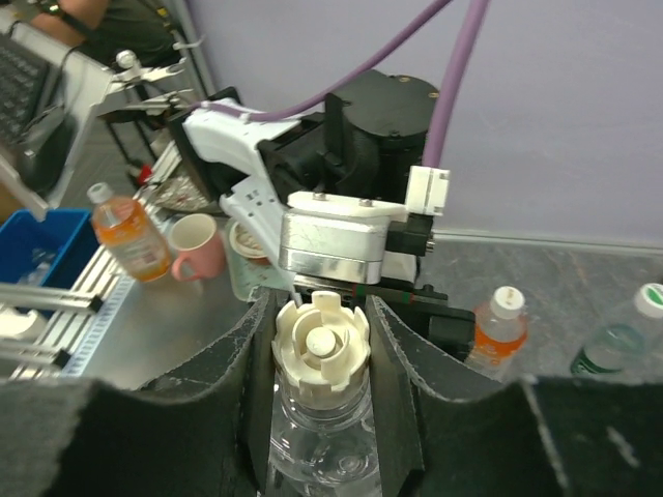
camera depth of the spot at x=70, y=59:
49 centimetres.
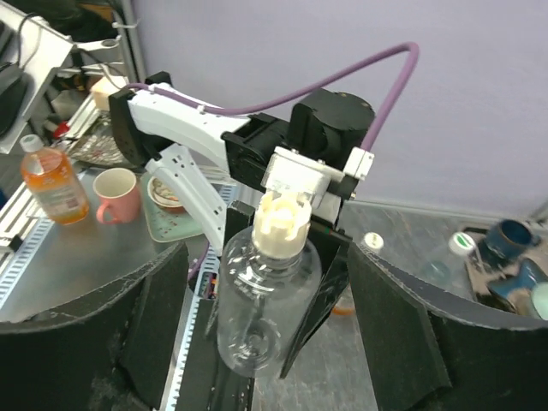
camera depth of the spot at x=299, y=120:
30 centimetres.
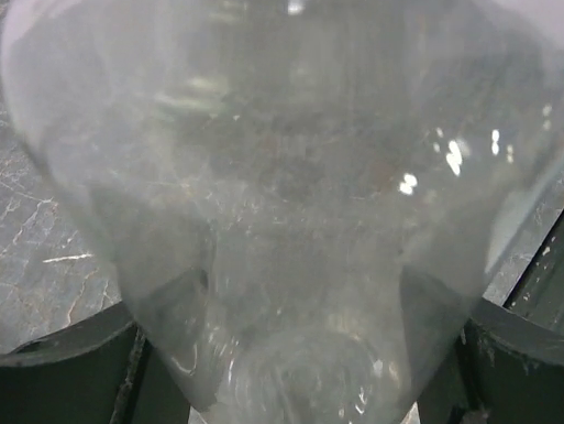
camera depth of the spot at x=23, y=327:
36 centimetres.
